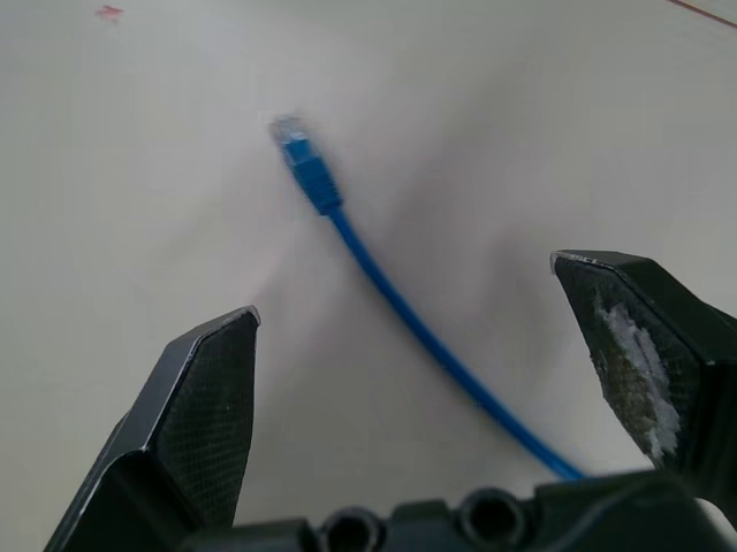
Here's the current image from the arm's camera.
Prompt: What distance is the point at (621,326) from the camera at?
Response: 7.5 cm.

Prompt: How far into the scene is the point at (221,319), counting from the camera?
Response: 8.9 cm.

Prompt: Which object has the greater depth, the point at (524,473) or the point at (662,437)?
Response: The point at (524,473).

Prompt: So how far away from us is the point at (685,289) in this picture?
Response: 6.8 cm.

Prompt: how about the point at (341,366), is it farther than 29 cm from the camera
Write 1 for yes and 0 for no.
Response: 0

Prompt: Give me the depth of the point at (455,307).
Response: 13.4 cm.

